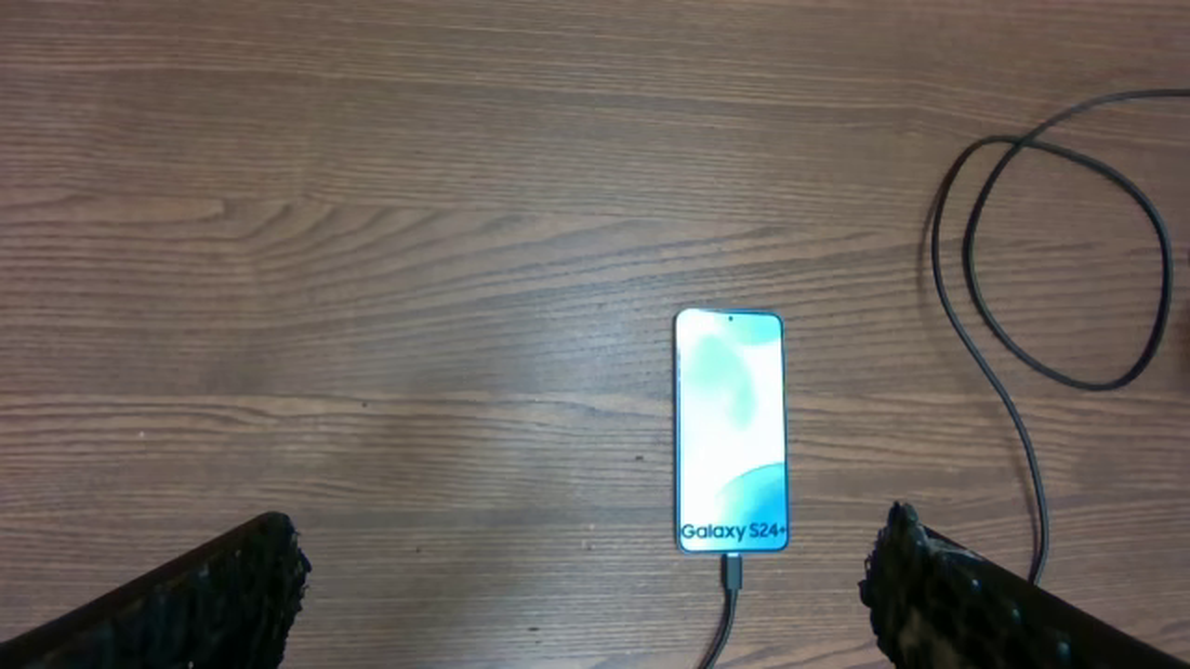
Query: Compute the depth of the phone at (729, 354) in camera coordinates. Measure in cm. Number only.
Result: 40.9
Query: How much length does the phone at (729, 354) have, in cm? Number only.
Result: 15.8
Query: Set the gripper width for the phone at (729, 354): how wide is it, in cm? Number only.
Result: 7.5
